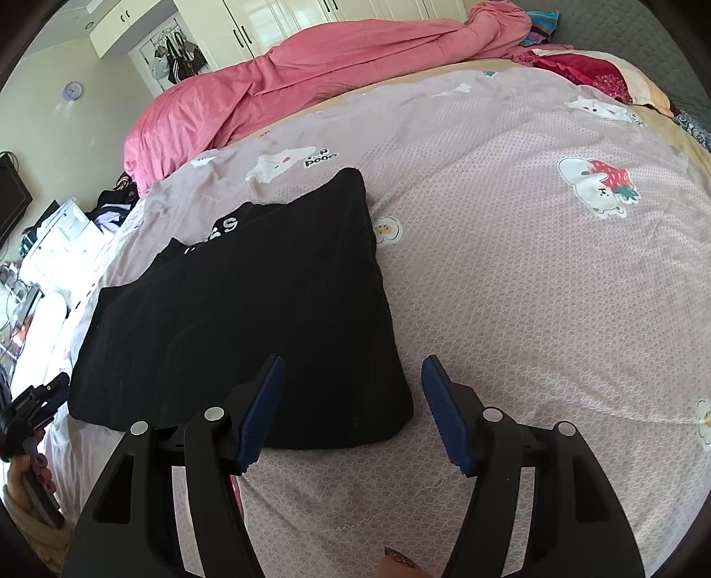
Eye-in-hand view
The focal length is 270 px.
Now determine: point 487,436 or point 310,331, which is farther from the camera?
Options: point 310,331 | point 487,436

point 310,331

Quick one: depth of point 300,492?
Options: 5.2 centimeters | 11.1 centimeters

11.1 centimeters

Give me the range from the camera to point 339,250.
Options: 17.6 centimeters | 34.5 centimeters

17.6 centimeters

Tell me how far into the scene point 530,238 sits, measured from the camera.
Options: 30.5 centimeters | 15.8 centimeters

15.8 centimeters

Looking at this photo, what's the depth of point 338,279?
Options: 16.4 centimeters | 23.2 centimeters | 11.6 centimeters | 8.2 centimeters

16.4 centimeters

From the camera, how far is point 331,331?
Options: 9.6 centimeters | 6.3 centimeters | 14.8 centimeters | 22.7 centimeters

14.8 centimeters

